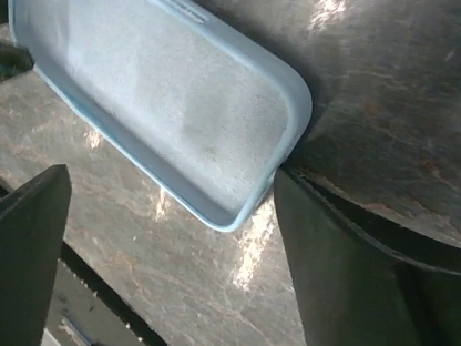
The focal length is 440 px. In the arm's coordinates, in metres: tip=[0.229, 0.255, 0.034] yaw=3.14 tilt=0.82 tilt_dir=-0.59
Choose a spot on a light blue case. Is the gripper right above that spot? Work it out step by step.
Light blue case: at (206, 110)
Going straight down, the gripper lands at: (216, 147)
Offset right in the picture ≈ -0.005 m
Offset up in the picture ≈ 0.014 m
Picture right, in the arm's axes = (cos(yaw), sin(yaw)) = (cos(3.14), sin(3.14)) = (-1.000, 0.002)
Picture up, in the arm's axes = (-sin(yaw), cos(yaw)) = (-0.002, -1.000)
Move = offset right * picture right + offset up * picture up = -0.005 * (-1.000, 0.002) + 0.014 * (-0.002, -1.000) = (0.005, -0.014) m
Goal = tip + move = (0.229, 0.255) + (0.005, -0.014) = (0.234, 0.241) m
Length of the move = sqrt(0.005^2 + (-0.014)^2) = 0.015 m
Lined up (within 0.02 m)? 0.015 < 0.02, so yes
